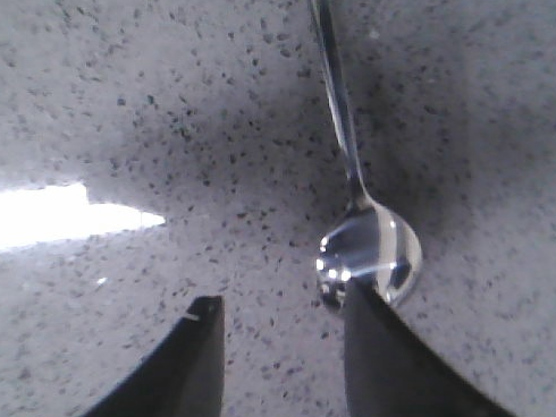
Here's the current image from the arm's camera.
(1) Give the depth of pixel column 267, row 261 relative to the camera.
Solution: approx. 19.0 cm
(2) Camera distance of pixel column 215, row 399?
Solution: approx. 10.3 cm
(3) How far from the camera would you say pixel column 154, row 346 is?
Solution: approx. 19.3 cm
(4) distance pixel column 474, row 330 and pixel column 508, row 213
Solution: approx. 4.4 cm
